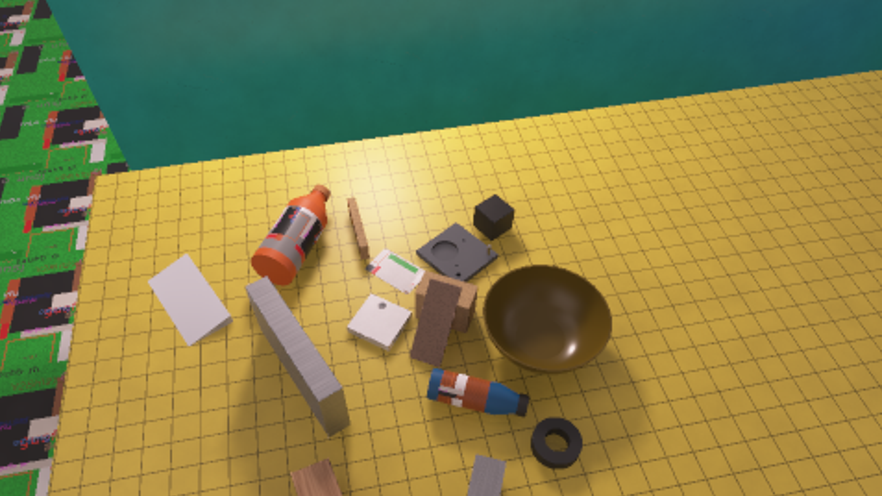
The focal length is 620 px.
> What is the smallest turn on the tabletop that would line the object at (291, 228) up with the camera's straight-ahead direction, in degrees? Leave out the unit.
17
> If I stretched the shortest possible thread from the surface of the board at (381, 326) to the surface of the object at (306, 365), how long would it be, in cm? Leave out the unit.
7
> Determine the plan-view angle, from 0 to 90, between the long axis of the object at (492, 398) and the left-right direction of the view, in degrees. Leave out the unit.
14
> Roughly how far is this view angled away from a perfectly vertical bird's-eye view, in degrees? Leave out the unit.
41
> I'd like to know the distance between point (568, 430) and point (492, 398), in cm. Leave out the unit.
11
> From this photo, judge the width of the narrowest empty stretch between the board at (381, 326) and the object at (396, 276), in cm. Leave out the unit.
3
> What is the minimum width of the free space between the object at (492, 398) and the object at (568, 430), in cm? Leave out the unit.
2
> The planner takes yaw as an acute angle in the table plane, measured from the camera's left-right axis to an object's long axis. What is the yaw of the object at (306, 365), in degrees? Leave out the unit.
55
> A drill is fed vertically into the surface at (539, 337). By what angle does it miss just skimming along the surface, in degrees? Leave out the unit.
90
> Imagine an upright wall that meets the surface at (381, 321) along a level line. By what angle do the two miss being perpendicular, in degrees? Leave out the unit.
0
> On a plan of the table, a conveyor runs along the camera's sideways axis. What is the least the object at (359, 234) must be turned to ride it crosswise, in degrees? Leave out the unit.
17
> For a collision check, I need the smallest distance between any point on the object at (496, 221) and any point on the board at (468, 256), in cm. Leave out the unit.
2
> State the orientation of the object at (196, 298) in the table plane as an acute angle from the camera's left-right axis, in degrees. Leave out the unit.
51
